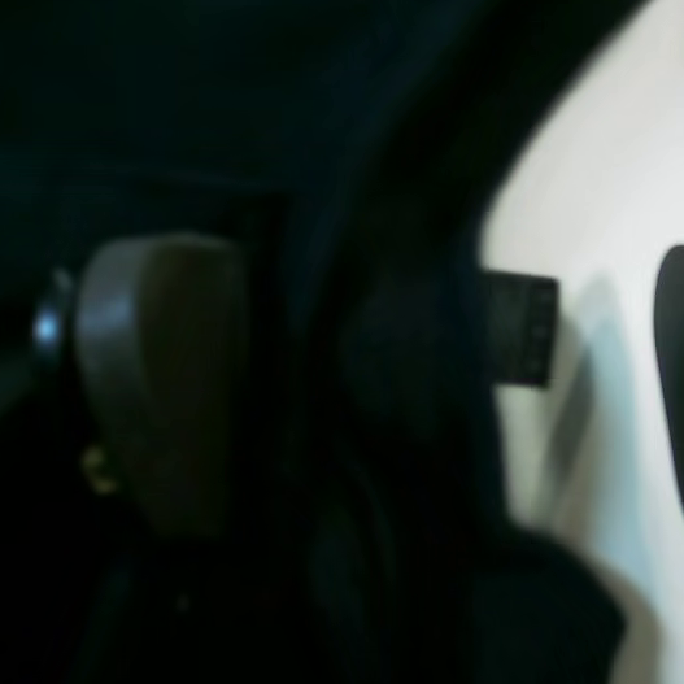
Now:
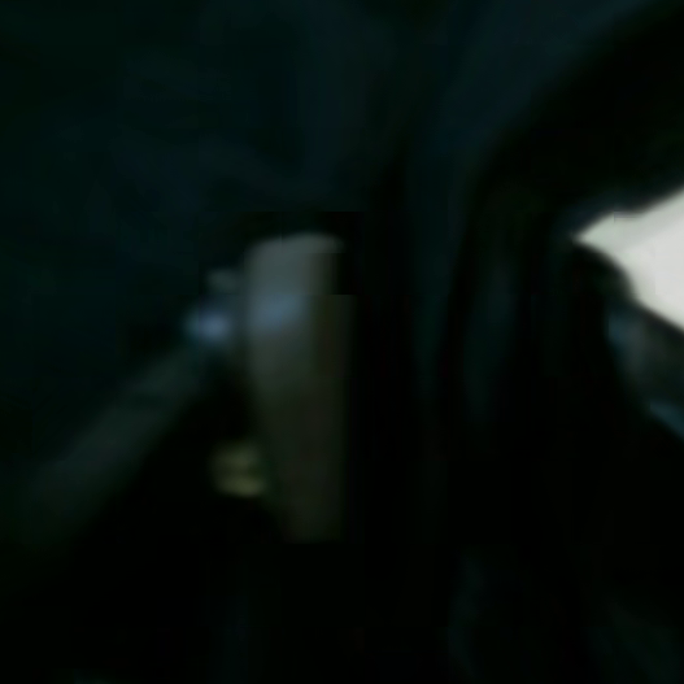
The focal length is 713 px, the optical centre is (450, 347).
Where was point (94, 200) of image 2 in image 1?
out of view
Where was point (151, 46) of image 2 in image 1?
out of view
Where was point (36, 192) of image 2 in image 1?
out of view
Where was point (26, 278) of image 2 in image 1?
out of view
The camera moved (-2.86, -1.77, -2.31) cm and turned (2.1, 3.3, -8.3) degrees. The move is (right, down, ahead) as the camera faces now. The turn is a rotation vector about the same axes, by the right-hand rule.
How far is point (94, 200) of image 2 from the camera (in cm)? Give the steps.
Match in image 1: out of view, so can't triangulate
Estimated depth ≈ 12.4 cm
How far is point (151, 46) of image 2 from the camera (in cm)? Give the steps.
Match in image 1: out of view, so can't triangulate
Estimated depth ≈ 12.6 cm
